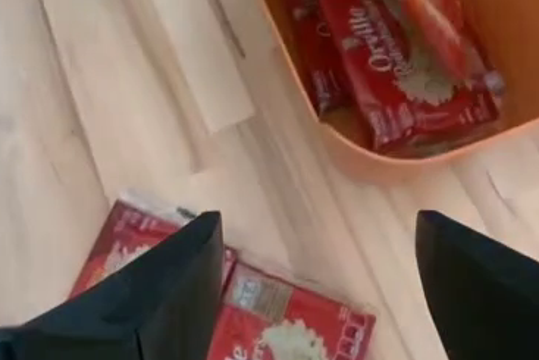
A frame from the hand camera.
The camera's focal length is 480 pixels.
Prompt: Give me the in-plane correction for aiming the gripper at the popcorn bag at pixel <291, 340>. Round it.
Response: Jog 0 in to the left and 7 in down.

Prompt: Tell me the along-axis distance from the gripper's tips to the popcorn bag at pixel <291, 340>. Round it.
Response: About 6 in.

